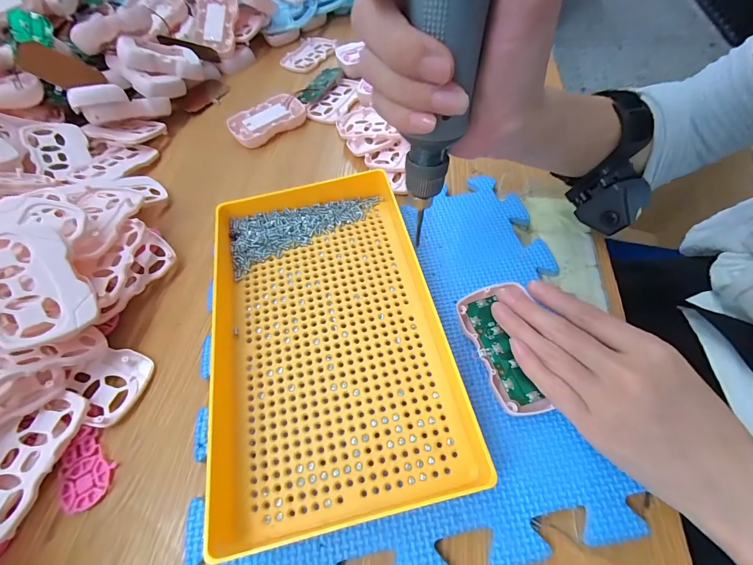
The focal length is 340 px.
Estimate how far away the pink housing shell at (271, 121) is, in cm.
41.0
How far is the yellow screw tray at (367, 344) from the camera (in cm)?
25.1
